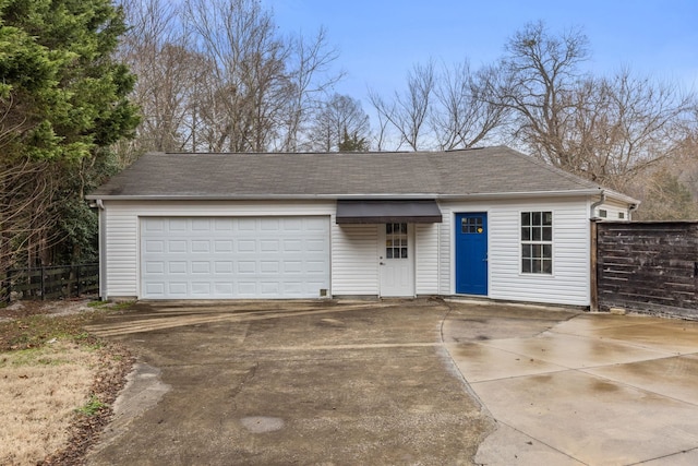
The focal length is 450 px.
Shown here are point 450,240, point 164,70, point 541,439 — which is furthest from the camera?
point 164,70

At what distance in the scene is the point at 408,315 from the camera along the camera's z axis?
29.3ft

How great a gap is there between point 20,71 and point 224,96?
1582cm

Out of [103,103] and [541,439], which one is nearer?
[541,439]

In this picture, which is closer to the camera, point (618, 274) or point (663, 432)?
point (663, 432)

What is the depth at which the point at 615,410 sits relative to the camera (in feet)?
13.0

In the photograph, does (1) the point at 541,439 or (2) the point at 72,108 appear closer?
(1) the point at 541,439

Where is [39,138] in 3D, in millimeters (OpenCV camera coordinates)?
(-5305, -1628, 7680)

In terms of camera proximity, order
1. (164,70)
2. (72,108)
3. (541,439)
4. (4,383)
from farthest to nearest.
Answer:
1. (164,70)
2. (72,108)
3. (4,383)
4. (541,439)

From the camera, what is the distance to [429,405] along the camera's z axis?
4219 mm

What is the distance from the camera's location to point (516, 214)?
1014 centimetres

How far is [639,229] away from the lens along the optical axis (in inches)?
341

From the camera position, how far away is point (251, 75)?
22.9 meters

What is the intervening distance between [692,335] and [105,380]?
8.24m

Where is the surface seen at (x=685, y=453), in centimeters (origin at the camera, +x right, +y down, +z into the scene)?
(238, 156, 317)

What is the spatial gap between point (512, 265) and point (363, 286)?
3495mm

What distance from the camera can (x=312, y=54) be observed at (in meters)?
24.7

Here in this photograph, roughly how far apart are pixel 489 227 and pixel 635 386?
6136mm

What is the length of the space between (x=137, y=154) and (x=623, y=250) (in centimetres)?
1724

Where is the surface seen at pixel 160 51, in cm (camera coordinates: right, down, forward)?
(-828, -796, 1969)

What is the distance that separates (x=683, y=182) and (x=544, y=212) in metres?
15.6

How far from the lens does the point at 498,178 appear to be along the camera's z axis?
10883mm

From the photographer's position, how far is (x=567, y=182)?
9.70 meters
